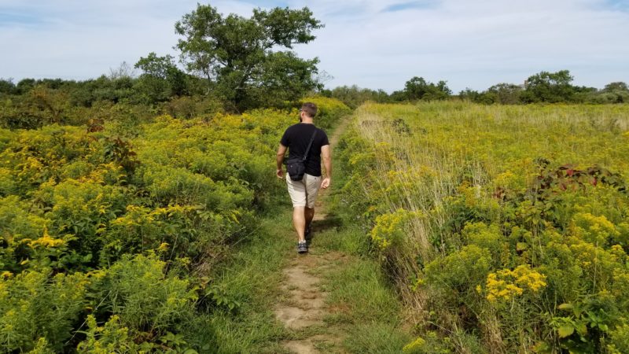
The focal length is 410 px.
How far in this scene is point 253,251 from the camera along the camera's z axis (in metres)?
5.40

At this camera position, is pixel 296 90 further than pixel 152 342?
Yes

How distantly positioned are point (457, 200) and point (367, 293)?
135 cm

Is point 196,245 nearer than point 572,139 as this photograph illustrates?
Yes

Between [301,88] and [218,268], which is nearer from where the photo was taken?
[218,268]

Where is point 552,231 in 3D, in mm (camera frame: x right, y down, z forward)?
(1918, 441, 3275)

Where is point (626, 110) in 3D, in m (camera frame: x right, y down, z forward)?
(12.24, -2.61, 15.95)

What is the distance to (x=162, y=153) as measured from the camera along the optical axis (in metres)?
6.57

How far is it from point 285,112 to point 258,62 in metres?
2.75

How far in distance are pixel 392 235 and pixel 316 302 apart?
1.07 meters

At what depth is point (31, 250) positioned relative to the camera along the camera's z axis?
3.17 m

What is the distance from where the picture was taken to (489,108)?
19391 millimetres

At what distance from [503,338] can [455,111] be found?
690 inches

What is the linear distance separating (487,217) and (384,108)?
22377 millimetres

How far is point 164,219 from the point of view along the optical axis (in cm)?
449

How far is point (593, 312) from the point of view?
2.45m

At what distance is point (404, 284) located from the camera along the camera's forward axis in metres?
4.19

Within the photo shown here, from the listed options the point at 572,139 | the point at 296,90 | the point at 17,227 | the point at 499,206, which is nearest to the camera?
the point at 17,227

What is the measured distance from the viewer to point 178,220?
4473 millimetres

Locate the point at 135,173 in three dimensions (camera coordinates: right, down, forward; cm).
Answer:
(-243, -5, 552)

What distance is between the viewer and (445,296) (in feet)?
11.1

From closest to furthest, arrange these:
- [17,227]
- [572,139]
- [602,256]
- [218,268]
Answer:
1. [602,256]
2. [17,227]
3. [218,268]
4. [572,139]

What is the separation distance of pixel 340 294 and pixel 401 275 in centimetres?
68
